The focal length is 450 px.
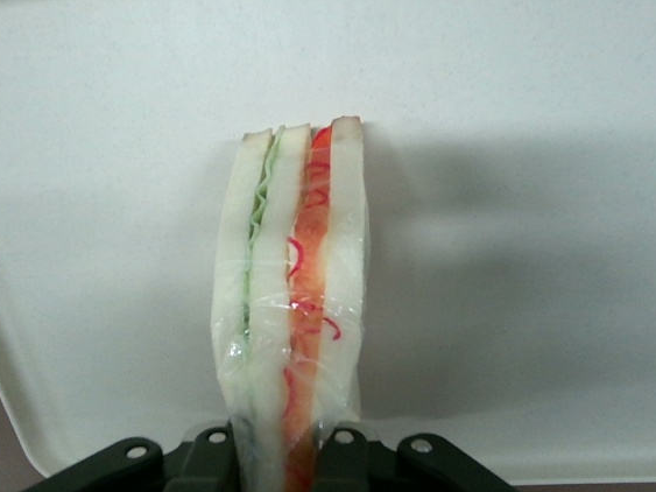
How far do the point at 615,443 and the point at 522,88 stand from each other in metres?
0.191

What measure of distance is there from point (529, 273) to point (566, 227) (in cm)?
2.6

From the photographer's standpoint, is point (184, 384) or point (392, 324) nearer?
point (392, 324)

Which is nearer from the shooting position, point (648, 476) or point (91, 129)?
point (91, 129)

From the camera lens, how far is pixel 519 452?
0.243 m

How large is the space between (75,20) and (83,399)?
0.197m

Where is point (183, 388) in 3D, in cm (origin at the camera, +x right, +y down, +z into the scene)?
(-8.0, 7.9, 24.6)

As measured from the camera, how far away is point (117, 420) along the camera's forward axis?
257 millimetres

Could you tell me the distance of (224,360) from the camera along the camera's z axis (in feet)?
0.445

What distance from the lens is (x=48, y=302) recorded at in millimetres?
233

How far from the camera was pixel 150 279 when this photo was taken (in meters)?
0.225

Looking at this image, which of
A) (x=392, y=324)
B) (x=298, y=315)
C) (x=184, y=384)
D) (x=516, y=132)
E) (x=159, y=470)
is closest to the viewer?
(x=159, y=470)

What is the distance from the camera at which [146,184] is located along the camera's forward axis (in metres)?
0.208

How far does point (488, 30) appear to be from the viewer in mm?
178

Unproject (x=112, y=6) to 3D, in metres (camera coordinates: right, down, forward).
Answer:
(-0.088, -0.098, 0.184)

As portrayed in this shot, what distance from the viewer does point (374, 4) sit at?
17.8 cm

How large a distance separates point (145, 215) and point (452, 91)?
0.149 m

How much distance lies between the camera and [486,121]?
19.0 centimetres

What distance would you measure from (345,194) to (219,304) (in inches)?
2.22

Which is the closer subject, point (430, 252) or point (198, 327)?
point (430, 252)

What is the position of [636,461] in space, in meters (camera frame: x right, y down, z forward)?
(0.164, 0.114, 0.239)

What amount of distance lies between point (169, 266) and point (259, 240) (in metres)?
0.092

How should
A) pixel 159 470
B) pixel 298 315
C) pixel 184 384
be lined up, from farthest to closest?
pixel 184 384 > pixel 298 315 > pixel 159 470
